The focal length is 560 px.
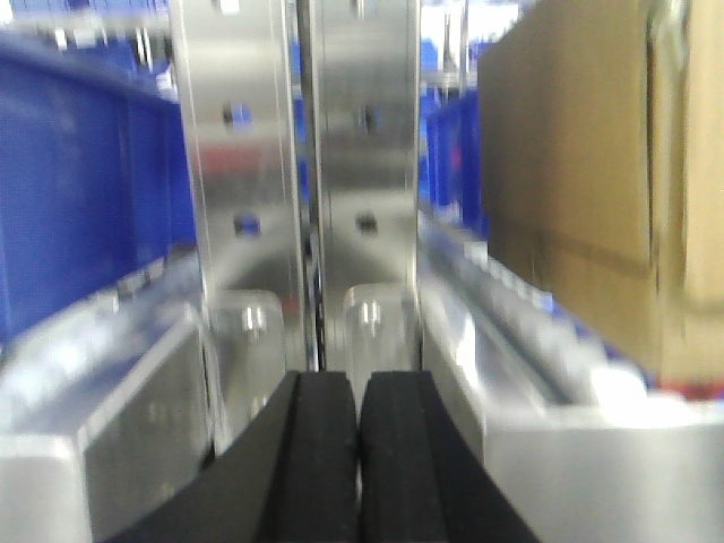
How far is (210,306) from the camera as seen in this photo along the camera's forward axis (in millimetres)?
272

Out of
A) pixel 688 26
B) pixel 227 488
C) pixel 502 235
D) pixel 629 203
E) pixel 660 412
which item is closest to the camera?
pixel 227 488

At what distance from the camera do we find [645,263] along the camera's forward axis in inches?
10.21

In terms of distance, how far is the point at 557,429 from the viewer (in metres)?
0.166

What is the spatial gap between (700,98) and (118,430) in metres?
0.246

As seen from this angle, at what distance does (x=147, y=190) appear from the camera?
20.66 inches

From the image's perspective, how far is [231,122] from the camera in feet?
0.817

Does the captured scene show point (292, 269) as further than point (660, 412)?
Yes

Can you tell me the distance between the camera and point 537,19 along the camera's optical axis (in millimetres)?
356

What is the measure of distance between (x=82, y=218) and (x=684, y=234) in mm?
367

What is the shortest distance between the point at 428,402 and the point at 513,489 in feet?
0.303

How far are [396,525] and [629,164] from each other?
243 mm

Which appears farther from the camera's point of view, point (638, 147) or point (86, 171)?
point (86, 171)

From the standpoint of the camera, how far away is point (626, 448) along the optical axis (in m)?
0.166

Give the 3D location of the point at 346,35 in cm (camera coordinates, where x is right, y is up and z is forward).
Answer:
(0.0, 9.1, 24.2)

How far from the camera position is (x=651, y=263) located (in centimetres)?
25.6

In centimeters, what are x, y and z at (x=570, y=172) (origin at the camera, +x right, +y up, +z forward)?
(12.8, 4.3, 32.4)
